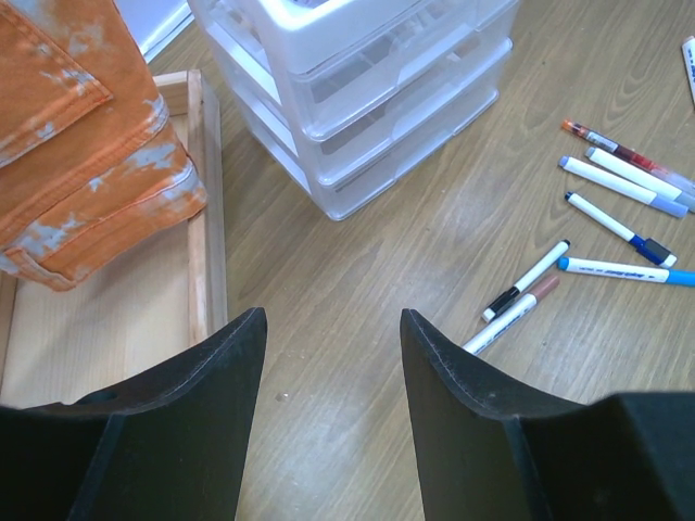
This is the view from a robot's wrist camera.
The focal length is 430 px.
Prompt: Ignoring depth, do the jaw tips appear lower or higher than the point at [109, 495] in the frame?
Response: higher

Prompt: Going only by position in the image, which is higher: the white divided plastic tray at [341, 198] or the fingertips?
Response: the white divided plastic tray at [341, 198]

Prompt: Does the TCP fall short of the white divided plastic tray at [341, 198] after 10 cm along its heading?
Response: yep

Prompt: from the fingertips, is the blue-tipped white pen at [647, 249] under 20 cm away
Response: nope

